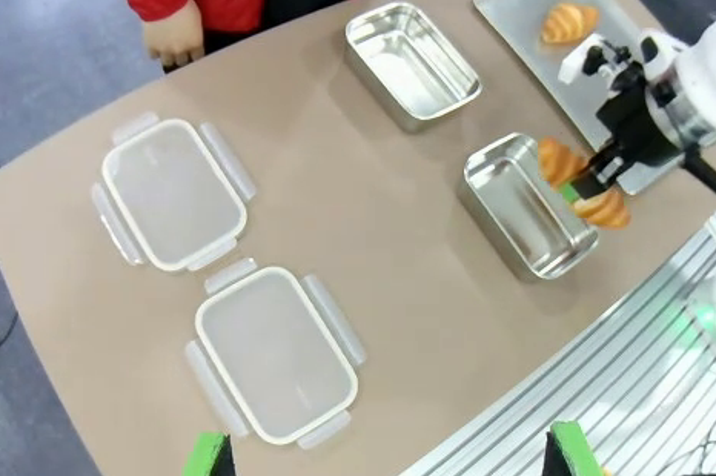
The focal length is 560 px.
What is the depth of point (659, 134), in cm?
47.5
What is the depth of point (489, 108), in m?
0.78
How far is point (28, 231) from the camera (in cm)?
58.8
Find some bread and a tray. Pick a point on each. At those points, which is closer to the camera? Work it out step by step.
Bread: at (569, 22), depth: about 82.3 cm
Tray: at (529, 221), depth: about 73.3 cm
Compare the depths: 73.3 < 82.3
Closer: tray
